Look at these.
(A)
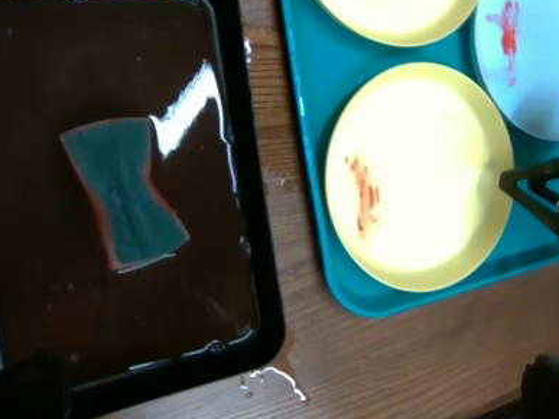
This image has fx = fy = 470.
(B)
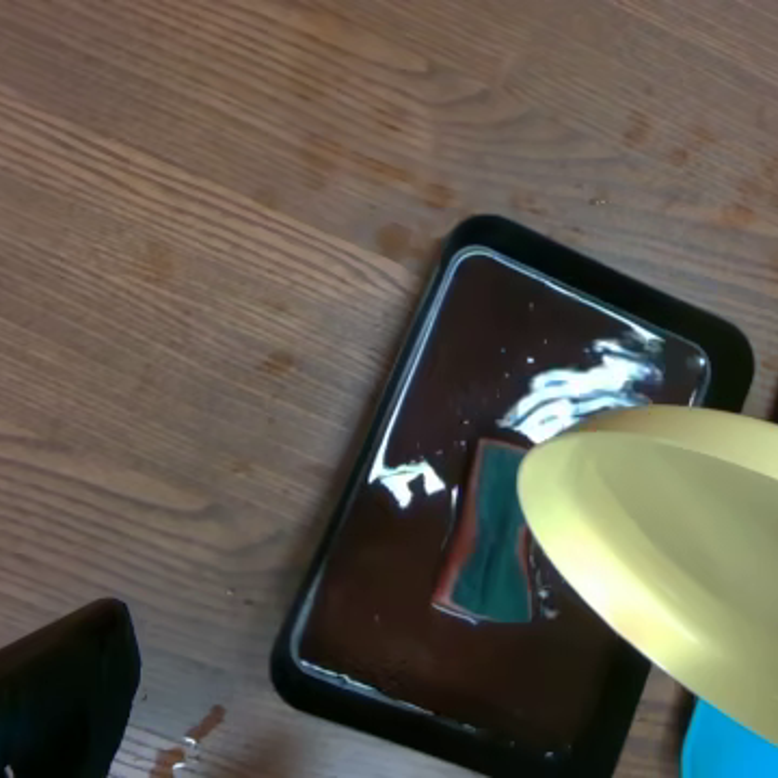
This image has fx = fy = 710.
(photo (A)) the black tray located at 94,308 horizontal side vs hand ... left
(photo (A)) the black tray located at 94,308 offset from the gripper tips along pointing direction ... 7 inches
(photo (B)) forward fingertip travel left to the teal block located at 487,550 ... 10 inches
